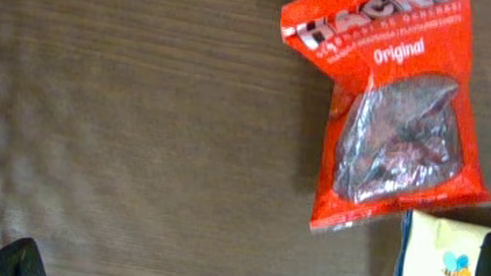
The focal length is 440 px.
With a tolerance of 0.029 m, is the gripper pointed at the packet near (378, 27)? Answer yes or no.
no
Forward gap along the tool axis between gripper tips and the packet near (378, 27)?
around 0.147 m
